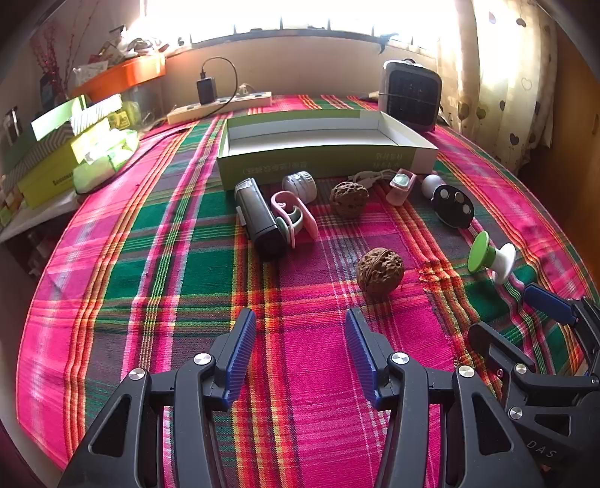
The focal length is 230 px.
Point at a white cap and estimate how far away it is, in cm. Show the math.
Location: (300, 185)
Edge pixels: (287, 175), (316, 195)
Size in pixels = √((316 - 287)² + (195 - 175)²) = 35 px
Physical size ≈ 2.8 cm
Depth = focal length · physical size / size in pixels = 230 · 2.8 / 35 = 18.4 cm
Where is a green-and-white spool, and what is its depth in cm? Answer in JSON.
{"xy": [491, 258], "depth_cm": 12.5}
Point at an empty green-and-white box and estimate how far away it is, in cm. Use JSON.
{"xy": [322, 161], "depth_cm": 20.3}
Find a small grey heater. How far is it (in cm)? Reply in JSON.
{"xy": [410, 95], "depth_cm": 30.1}
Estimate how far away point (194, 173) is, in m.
0.24
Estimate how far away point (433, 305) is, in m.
0.13
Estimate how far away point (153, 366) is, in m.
0.10
